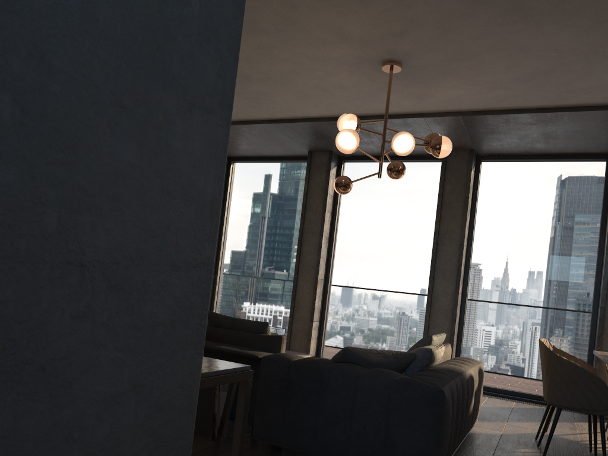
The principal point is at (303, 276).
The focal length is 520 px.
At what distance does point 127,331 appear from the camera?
2.18ft

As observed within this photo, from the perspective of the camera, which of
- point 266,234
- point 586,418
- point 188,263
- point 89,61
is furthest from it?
point 266,234

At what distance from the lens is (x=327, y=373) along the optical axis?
9.95ft

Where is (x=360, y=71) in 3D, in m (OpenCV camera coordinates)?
(0.52, -1.87, 4.79)

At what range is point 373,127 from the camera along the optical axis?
243 inches

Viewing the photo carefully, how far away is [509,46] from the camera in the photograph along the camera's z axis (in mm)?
4046

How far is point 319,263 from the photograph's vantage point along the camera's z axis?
24.0 ft

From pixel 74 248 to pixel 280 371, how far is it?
8.67 feet

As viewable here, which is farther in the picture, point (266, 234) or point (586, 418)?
point (266, 234)

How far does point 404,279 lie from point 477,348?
1.29 m

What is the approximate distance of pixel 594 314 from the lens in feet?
19.9

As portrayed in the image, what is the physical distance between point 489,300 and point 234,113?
12.9 ft

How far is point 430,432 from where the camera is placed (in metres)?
2.75

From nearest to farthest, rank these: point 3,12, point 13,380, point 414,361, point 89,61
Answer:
point 3,12 → point 13,380 → point 89,61 → point 414,361

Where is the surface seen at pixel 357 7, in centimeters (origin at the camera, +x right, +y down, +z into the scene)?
(38, -192, 374)

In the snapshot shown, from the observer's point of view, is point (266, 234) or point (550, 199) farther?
point (266, 234)

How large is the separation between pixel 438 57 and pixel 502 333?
3.58 metres

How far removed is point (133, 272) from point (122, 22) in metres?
0.30

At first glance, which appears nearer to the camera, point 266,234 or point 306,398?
point 306,398

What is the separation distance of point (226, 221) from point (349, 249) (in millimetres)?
2158

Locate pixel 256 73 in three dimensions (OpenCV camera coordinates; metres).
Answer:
(-0.46, -1.97, 5.11)

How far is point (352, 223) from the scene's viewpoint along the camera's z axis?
746 centimetres

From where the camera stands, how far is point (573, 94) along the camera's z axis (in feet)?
15.6
